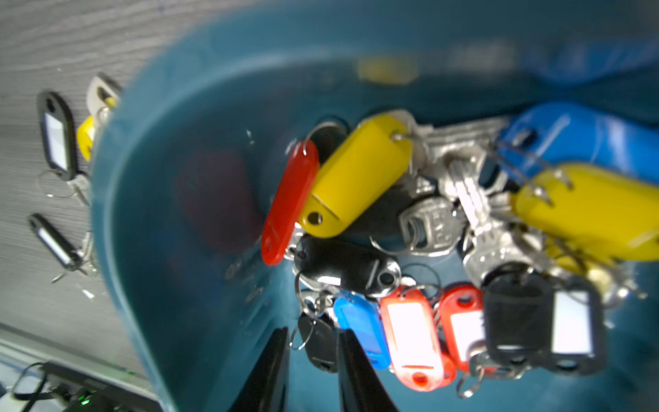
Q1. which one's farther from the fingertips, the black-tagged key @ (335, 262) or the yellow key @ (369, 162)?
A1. yellow key

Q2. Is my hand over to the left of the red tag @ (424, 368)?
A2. yes

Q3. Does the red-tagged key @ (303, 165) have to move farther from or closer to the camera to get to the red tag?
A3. farther

